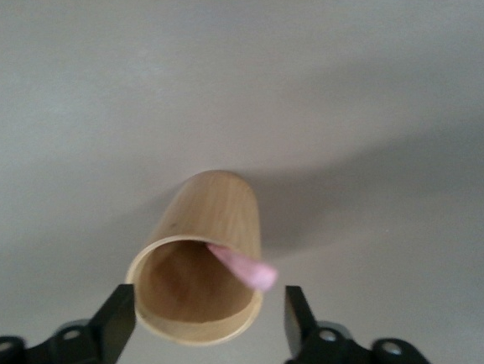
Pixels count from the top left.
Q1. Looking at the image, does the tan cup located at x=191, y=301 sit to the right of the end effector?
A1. no

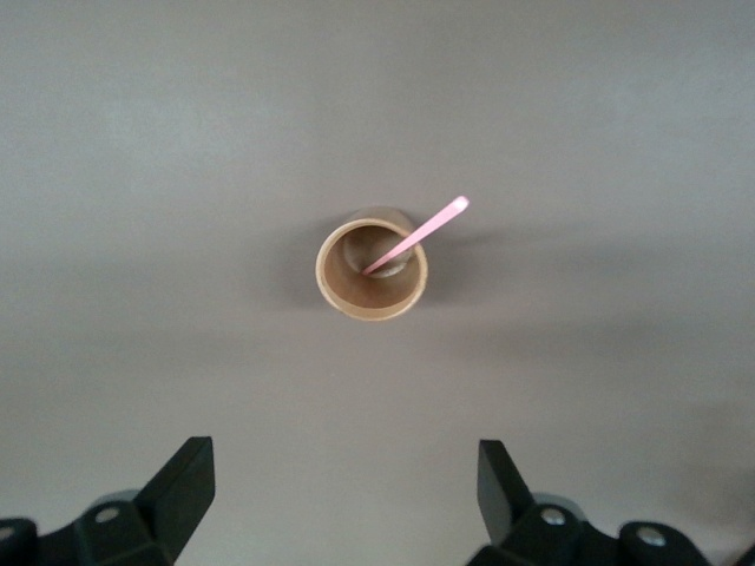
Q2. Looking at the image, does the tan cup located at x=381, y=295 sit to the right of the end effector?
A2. yes

